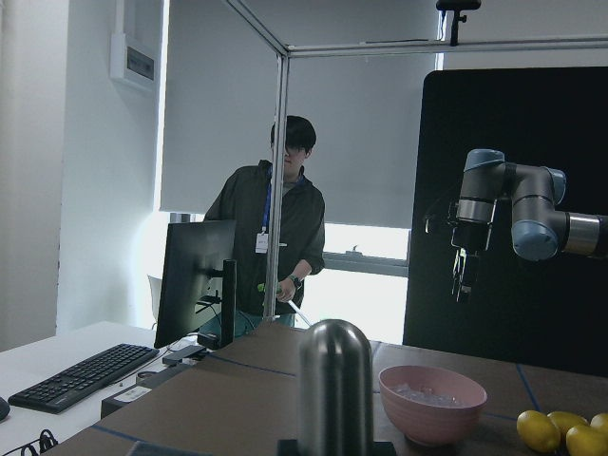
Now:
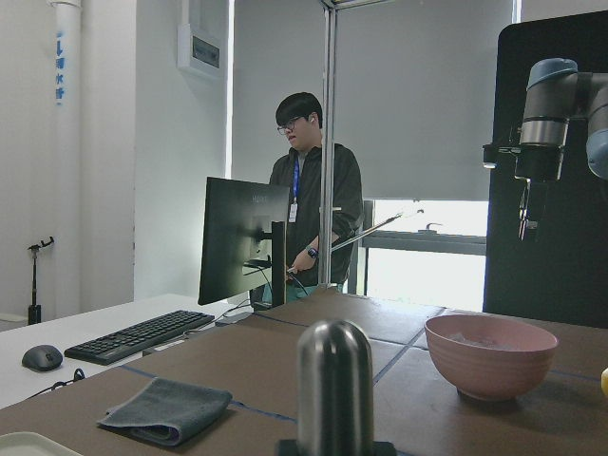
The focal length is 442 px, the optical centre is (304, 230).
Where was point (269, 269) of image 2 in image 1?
[218, 305]
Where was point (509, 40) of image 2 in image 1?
[433, 86]
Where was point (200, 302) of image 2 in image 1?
[156, 346]
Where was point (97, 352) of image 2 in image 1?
[46, 400]
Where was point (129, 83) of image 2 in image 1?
[59, 93]
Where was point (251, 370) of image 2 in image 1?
[222, 424]
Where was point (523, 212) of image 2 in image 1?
[458, 276]
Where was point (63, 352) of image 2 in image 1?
[7, 400]
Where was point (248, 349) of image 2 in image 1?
[213, 399]
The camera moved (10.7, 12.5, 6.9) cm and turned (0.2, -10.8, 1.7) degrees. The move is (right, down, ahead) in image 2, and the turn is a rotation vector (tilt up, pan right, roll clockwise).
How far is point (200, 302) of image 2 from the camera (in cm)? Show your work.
Match in image 1: (156, 346)
Lens distortion: small
Without the rotation = (156, 346) rotated by (-0.2, 10.8, -1.7) degrees = (247, 346)
Shift in x = 247 - 200 = 47 px
Pixels from centre = 247 - 304 = -57 px
Depth = (focal length * move right - pixels from centre * move ahead) / shift = (442 * 10.7 - (-57) * 6.9) / 47 = (4729.4 - (-393.3)) / 47 = 5122.7 / 47 = 109.0 cm
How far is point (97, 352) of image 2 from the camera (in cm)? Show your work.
Match in image 1: (46, 400)
Lens distortion: small
Without the rotation = (46, 400) rotated by (-0.2, 10.8, -1.7) degrees = (152, 393)
Shift in x = 152 - 97 = 55 px
Pixels from centre = 152 - 304 = -152 px
Depth = (focal length * move right - pixels from centre * move ahead) / shift = (442 * 10.7 - (-152) * 6.9) / 55 = (4729.4 - (-1048.8)) / 55 = 5778.2 / 55 = 105.1 cm
